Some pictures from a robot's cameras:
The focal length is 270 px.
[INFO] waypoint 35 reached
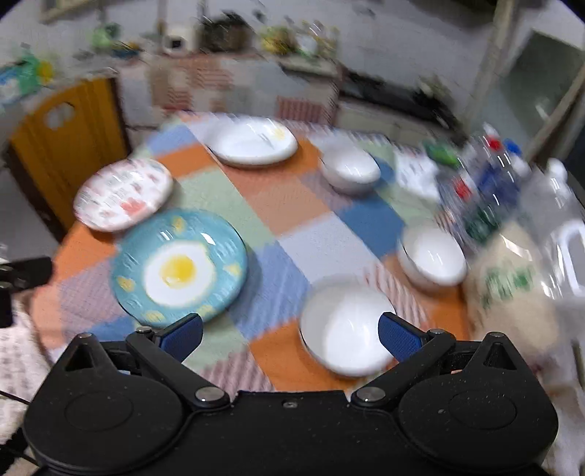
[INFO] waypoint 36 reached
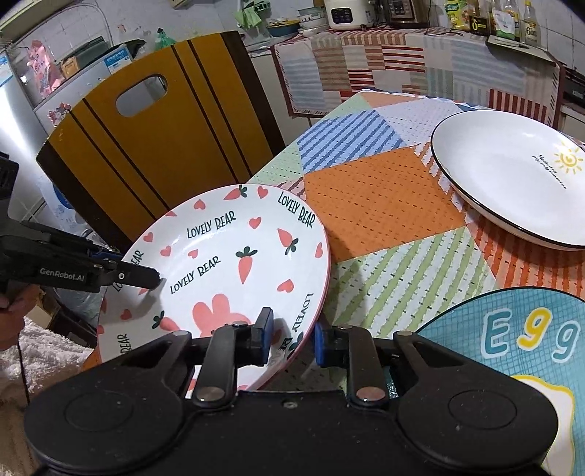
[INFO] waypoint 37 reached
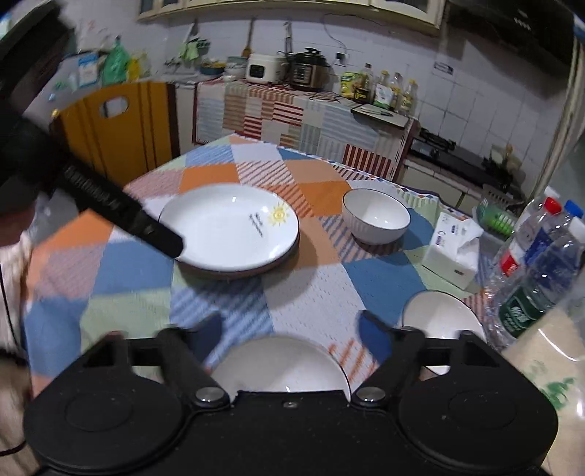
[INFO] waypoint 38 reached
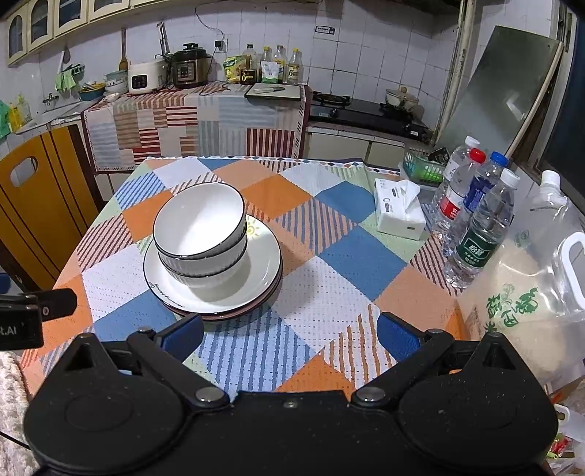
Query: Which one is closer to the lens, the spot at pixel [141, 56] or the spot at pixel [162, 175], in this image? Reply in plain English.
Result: From the camera's viewpoint, the closer of the spot at pixel [141, 56] and the spot at pixel [162, 175] is the spot at pixel [162, 175].
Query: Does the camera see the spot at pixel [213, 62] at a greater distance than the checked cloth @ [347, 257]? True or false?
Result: True
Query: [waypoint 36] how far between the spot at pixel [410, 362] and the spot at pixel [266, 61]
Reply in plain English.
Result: The direct distance between the spot at pixel [410, 362] and the spot at pixel [266, 61] works out to 1.603 metres.
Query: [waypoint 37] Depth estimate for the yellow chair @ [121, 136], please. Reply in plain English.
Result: The yellow chair @ [121, 136] is at a depth of 0.619 metres.
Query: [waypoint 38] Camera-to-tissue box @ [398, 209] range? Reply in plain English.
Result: Along the camera's viewing axis, the tissue box @ [398, 209] is 0.488 metres out.
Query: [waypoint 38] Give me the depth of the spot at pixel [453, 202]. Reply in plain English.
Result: The camera is separated from the spot at pixel [453, 202] by 0.454 metres.
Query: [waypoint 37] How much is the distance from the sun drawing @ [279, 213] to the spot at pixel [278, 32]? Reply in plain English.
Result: The spot at pixel [278, 32] lies at a distance from the sun drawing @ [279, 213] of about 1.773 metres.
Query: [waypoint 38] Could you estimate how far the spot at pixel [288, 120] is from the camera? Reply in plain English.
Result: Along the camera's viewing axis, the spot at pixel [288, 120] is 1.277 metres out.
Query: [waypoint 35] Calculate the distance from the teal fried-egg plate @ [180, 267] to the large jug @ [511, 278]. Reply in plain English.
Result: The actual distance between the teal fried-egg plate @ [180, 267] and the large jug @ [511, 278] is close to 0.454 metres.
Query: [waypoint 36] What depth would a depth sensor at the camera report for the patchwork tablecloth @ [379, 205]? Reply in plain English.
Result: The depth of the patchwork tablecloth @ [379, 205] is 0.219 metres.
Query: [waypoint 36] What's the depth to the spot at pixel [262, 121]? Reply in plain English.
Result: The spot at pixel [262, 121] lies at roughly 0.469 metres from the camera.
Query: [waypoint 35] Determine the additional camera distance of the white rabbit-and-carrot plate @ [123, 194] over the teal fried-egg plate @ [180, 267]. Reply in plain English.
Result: The depth of the white rabbit-and-carrot plate @ [123, 194] minus the depth of the teal fried-egg plate @ [180, 267] comes out to 0.083 metres.
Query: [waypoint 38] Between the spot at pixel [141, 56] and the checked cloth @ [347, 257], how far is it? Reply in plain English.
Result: The distance from the checked cloth @ [347, 257] to the spot at pixel [141, 56] is 1.895 metres.
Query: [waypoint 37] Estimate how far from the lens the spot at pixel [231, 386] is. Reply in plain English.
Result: From the look of it, the spot at pixel [231, 386] is 0.224 metres from the camera.
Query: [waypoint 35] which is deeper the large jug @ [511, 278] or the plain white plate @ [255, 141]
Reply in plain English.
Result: Of the pair the large jug @ [511, 278] and the plain white plate @ [255, 141], the one farther out is the plain white plate.
